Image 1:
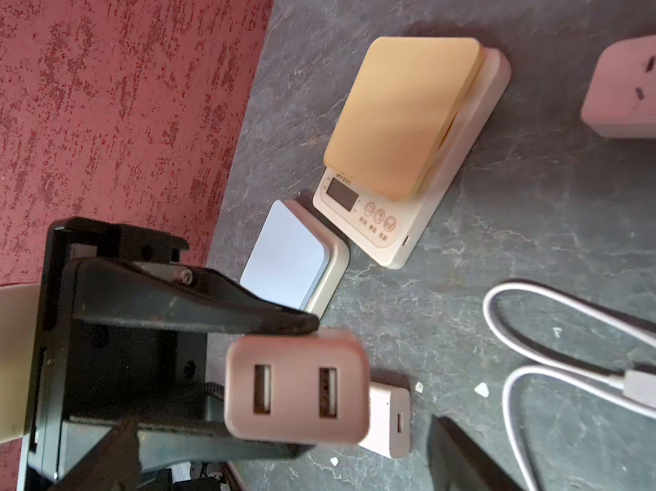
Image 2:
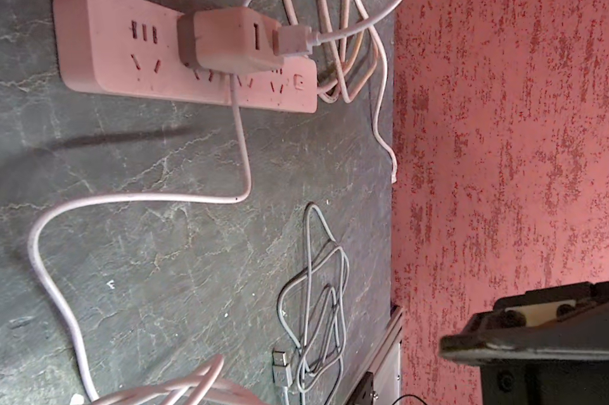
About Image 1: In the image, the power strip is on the right.
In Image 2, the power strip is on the left.
